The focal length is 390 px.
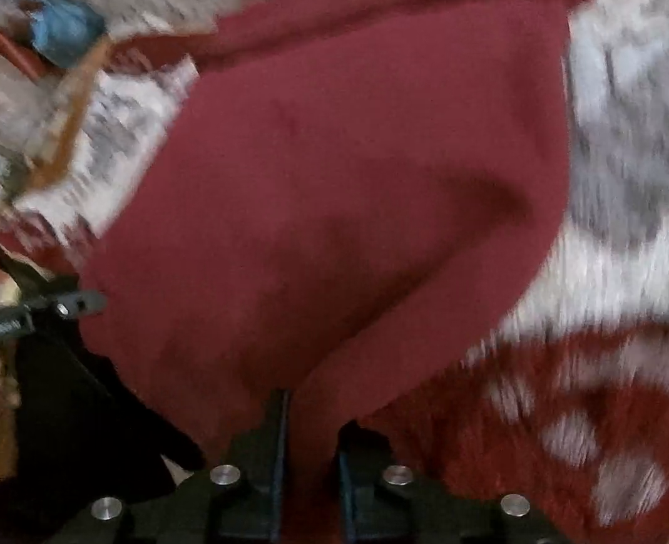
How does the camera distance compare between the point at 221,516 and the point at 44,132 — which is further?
the point at 44,132

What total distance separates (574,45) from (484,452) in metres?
0.203

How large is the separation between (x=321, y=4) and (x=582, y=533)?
42.0 cm

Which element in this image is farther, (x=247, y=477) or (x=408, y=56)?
(x=408, y=56)

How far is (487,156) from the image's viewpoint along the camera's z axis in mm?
144

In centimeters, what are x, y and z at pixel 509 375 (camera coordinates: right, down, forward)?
(6.3, 3.6, 12.3)

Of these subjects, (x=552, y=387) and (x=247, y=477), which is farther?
(x=552, y=387)

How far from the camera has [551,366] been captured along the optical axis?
114 millimetres

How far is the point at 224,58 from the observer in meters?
0.354

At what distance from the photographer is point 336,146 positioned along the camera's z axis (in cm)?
20.0

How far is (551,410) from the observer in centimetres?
11.0

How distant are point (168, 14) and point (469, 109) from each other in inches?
29.28

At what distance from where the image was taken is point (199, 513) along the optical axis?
0.065 metres

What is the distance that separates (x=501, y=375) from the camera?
4.94 inches

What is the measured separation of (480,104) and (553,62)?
0.048 meters

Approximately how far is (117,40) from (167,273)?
2.354 feet

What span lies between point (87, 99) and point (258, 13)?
42.5 centimetres

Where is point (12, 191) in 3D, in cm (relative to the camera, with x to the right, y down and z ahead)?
(-62.0, -17.3, 54.3)

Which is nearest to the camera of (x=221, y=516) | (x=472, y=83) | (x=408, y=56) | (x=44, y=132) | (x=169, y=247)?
(x=221, y=516)

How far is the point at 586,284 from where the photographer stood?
11.4cm

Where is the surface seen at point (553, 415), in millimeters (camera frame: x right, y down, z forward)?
(76, 47, 109)

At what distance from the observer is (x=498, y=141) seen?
0.144m

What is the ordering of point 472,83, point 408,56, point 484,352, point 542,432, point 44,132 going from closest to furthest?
point 542,432 → point 484,352 → point 472,83 → point 408,56 → point 44,132
